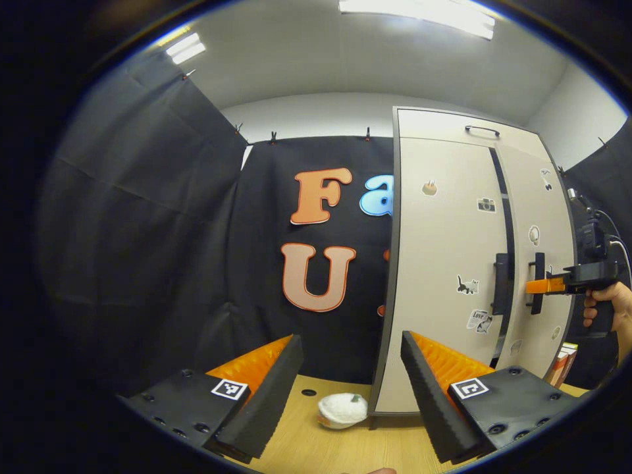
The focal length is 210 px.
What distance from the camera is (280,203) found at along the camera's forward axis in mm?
1007

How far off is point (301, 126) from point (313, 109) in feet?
1.048

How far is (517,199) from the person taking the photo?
1.045ft

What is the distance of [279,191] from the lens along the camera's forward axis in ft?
3.364

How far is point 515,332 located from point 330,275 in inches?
28.03

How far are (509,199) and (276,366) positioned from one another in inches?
21.87

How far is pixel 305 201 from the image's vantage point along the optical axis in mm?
985

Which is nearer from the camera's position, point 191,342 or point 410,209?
point 410,209

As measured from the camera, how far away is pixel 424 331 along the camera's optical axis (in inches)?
13.43

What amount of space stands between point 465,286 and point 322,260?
0.620 metres

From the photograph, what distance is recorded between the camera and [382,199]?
35.05 inches

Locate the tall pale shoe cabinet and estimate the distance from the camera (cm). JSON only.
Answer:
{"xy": [442, 164], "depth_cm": 41.2}

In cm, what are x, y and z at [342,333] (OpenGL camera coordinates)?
(10.2, -47.4, -82.0)

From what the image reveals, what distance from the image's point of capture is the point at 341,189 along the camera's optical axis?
3.158ft

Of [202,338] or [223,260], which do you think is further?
[223,260]

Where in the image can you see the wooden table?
(324,448)

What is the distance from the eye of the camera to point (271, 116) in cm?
211.1

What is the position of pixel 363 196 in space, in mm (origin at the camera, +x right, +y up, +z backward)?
(214, 211, -926)

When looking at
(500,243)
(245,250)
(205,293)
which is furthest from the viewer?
(245,250)
